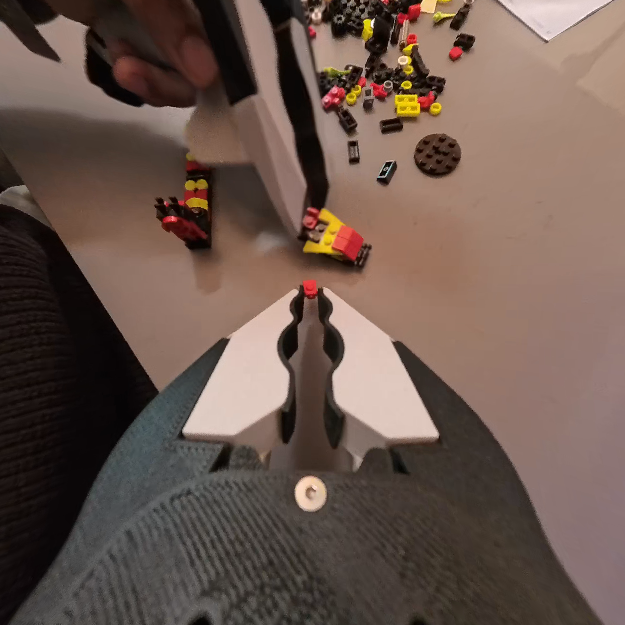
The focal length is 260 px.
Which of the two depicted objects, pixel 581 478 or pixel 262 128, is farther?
pixel 581 478

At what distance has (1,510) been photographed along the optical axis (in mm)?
111

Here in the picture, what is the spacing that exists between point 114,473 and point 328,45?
1.000ft

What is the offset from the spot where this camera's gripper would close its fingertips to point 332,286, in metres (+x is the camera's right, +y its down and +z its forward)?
(0.013, -0.003, 0.022)

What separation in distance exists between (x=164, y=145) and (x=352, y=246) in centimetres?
17.3

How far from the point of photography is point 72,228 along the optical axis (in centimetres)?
19.5

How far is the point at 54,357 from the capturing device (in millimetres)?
138

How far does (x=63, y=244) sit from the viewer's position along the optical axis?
20.1 centimetres

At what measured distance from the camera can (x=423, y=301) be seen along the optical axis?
0.168 meters

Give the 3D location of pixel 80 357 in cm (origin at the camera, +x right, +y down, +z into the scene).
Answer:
(-13.2, 2.6, 15.0)

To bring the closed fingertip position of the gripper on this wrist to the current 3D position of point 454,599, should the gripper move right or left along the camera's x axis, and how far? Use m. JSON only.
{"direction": "right", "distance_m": 0.021}

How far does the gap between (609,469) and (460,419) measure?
0.156 meters

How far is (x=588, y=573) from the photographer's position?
0.440 feet

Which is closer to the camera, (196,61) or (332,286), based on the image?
(196,61)

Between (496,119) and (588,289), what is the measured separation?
0.443ft

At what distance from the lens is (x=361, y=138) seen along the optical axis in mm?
196

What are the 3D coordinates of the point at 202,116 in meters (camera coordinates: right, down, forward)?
(-0.055, -0.098, 0.131)

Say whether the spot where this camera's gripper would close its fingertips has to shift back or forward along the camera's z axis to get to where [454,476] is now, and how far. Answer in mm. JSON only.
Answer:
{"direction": "back", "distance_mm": 96}

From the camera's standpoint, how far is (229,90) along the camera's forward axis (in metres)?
0.108

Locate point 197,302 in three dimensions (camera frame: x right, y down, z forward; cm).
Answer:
(-7.8, -0.7, 17.8)

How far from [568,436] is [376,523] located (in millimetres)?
170

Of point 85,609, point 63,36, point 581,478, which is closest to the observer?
point 85,609

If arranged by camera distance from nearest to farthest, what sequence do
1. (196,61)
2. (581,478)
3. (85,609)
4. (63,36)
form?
(85,609), (196,61), (581,478), (63,36)

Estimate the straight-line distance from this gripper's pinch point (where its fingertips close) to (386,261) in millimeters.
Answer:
58

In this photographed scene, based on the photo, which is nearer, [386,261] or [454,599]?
[454,599]

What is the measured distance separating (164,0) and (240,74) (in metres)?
0.038

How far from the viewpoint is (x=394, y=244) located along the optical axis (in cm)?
17.7
